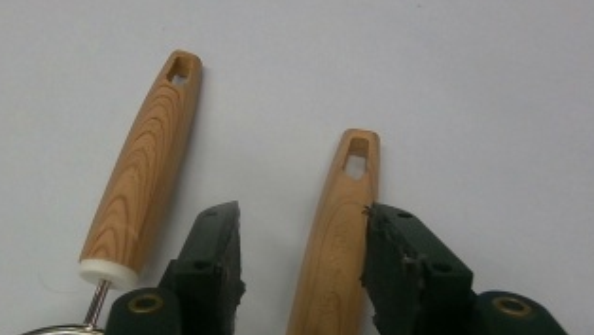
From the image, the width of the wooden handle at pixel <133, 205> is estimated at 2.3 centimetres.
